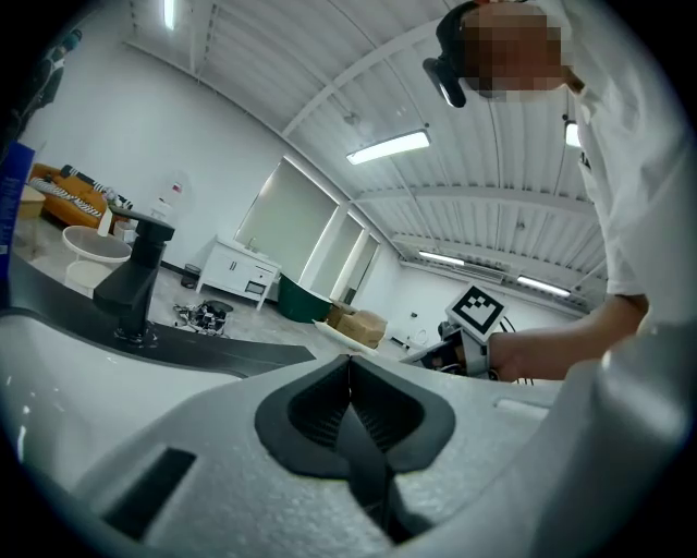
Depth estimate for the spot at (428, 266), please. It's 473.9cm away.
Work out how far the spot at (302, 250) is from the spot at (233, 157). About 209.7cm.
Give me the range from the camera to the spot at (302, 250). The depth is 331.0cm.
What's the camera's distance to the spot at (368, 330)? Somewhere near 275.7cm.
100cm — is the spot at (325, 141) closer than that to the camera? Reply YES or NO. NO
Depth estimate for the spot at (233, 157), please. I'd estimate 194.1cm.
